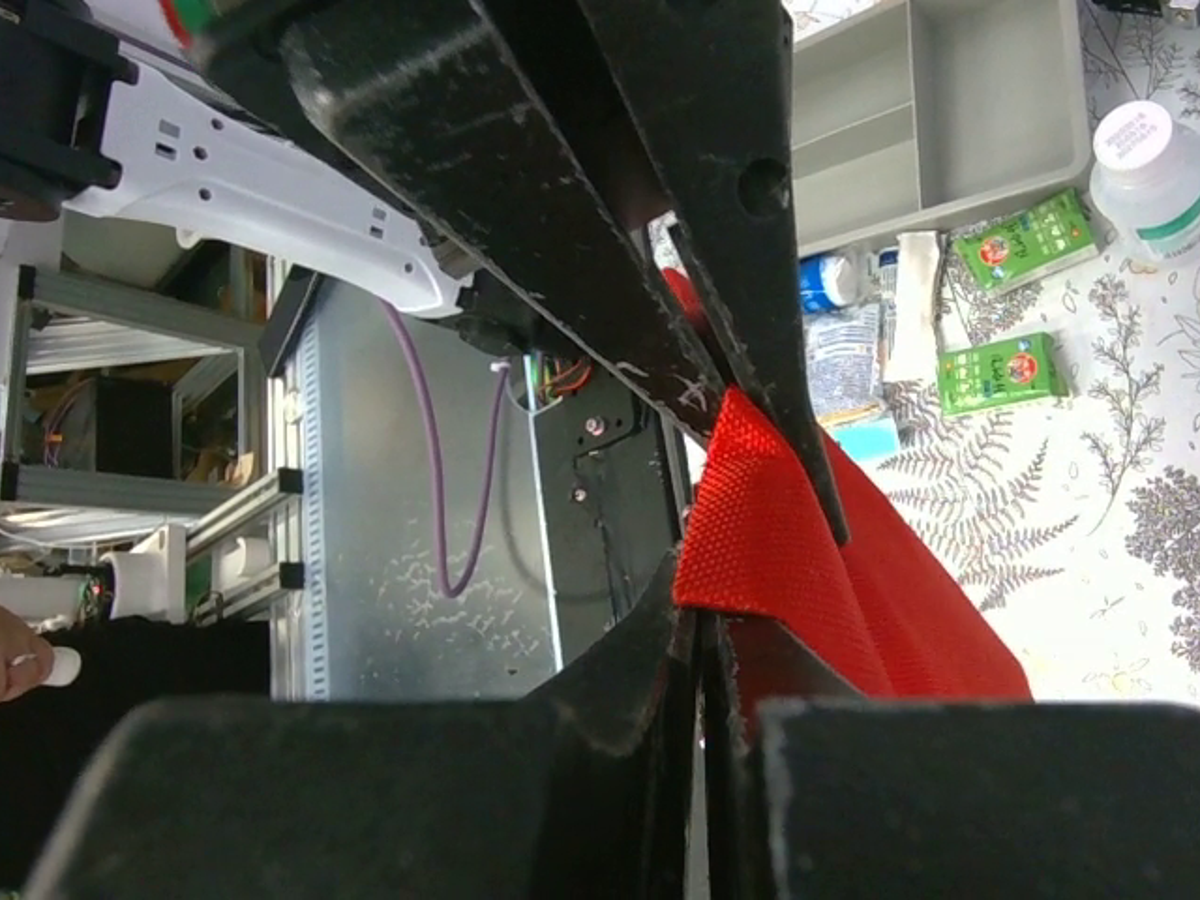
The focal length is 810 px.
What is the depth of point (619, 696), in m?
0.078
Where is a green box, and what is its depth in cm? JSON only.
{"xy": [1000, 374], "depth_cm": 42.0}
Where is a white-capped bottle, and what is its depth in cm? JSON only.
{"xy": [1154, 201], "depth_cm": 33.5}
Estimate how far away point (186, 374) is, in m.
2.653
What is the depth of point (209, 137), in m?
0.378
